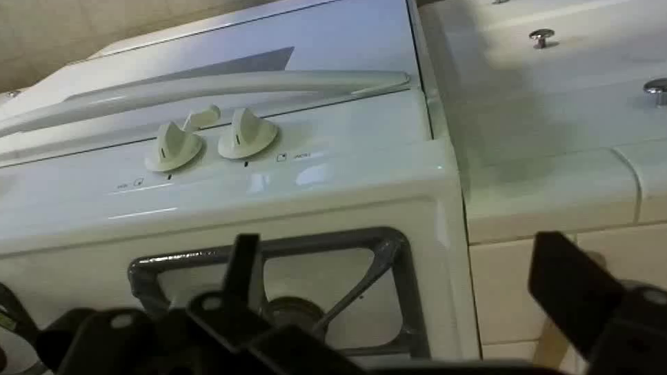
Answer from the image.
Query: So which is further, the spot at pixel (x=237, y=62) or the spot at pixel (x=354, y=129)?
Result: the spot at pixel (x=237, y=62)
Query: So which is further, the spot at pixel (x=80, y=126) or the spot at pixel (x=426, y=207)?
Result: the spot at pixel (x=80, y=126)
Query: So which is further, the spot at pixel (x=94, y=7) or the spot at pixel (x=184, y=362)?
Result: the spot at pixel (x=94, y=7)
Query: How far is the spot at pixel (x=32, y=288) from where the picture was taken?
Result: approx. 0.503 m
